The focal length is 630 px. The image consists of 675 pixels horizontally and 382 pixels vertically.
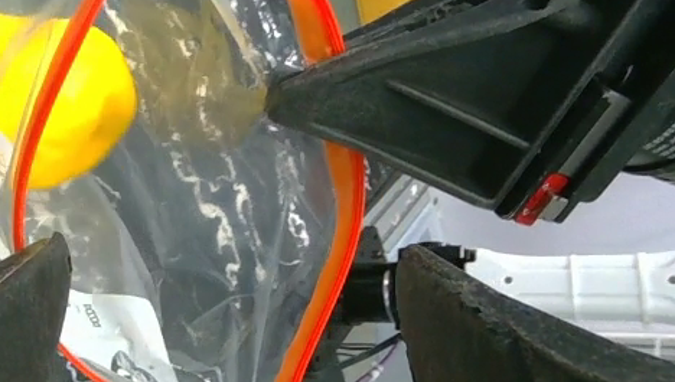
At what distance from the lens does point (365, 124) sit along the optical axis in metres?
0.197

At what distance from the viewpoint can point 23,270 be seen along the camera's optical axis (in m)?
0.112

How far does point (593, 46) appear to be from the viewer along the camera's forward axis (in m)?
0.189

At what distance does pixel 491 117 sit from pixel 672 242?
70.0 cm

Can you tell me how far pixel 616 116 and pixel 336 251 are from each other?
9.5 cm

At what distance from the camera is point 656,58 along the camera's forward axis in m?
0.193

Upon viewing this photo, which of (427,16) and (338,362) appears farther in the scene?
(338,362)

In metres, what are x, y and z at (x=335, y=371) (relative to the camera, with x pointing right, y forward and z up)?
(-0.005, 0.655, -0.185)

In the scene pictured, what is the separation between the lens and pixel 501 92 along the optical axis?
0.201 meters

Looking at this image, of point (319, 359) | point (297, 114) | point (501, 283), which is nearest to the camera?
point (297, 114)

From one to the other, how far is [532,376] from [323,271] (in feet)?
0.473

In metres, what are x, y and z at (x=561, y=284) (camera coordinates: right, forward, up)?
(0.181, 0.549, -0.077)

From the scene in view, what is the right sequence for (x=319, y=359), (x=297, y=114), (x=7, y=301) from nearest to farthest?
(x=7, y=301) < (x=297, y=114) < (x=319, y=359)

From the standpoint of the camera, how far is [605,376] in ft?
0.241

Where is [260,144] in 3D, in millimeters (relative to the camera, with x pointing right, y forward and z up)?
(-26, 205, 15)

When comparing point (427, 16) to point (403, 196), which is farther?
point (403, 196)

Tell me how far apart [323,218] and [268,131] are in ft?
0.121

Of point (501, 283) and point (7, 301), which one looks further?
point (501, 283)

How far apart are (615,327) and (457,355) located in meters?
0.468

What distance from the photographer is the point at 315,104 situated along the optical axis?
0.622ft

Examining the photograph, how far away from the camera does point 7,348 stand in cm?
10.4

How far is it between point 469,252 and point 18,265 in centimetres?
51.7

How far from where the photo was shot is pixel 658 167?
0.763 feet
